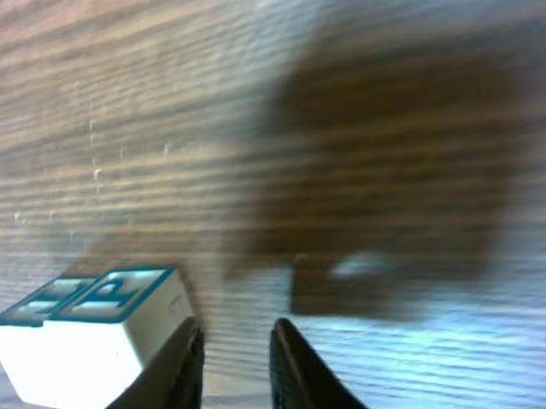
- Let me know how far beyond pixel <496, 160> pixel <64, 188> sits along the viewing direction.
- 3.8 centimetres
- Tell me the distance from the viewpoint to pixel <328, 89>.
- 8.1 centimetres
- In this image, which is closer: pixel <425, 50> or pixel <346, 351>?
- pixel <425, 50>
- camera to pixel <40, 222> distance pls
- 12.4 centimetres
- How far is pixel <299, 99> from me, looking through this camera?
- 8.3 centimetres
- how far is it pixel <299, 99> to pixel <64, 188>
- 8.3 centimetres
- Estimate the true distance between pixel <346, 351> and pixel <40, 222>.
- 11.1 centimetres
